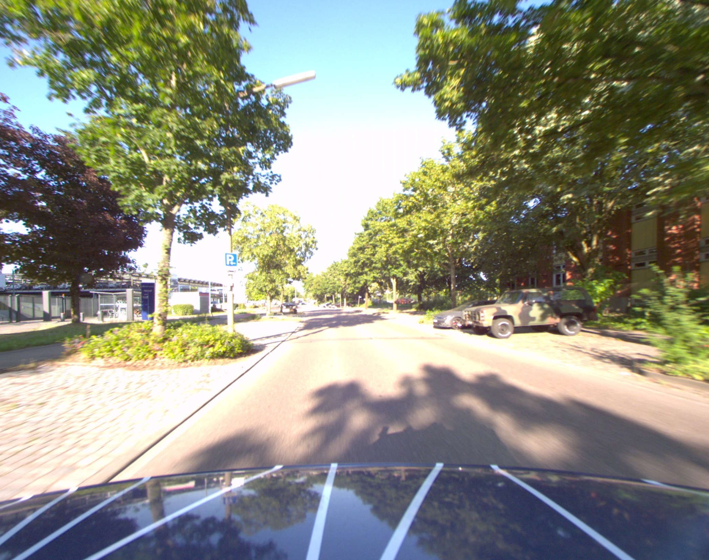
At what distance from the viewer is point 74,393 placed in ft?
17.3

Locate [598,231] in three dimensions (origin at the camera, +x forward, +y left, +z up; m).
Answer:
(20.54, -14.89, 2.88)

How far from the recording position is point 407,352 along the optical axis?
10.2 m

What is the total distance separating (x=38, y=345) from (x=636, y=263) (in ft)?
119

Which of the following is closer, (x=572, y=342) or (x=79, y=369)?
(x=79, y=369)

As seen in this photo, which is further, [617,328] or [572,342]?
[617,328]

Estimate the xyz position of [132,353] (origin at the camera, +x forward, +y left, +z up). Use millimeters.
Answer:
(7369, 5628, -1851)

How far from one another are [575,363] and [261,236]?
2104 cm

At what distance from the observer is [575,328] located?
12.7 meters

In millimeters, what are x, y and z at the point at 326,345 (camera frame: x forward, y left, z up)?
(11939, 1142, -2583)

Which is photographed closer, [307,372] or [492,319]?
[307,372]

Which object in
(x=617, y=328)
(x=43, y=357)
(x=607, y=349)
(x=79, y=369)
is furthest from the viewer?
(x=617, y=328)

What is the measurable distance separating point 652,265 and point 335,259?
2076 inches

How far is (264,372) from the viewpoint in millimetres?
7480

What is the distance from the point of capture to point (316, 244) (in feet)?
92.9

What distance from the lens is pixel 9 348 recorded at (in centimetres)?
874

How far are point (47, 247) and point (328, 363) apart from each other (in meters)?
18.8

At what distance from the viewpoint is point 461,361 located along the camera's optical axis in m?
8.85

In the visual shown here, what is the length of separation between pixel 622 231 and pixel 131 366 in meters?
33.6

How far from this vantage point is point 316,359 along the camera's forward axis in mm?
9065

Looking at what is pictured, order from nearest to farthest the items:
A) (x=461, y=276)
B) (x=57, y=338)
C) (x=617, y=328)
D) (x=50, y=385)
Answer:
(x=50, y=385) → (x=57, y=338) → (x=617, y=328) → (x=461, y=276)

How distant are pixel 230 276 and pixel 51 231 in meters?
12.6

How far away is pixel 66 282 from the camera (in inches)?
705
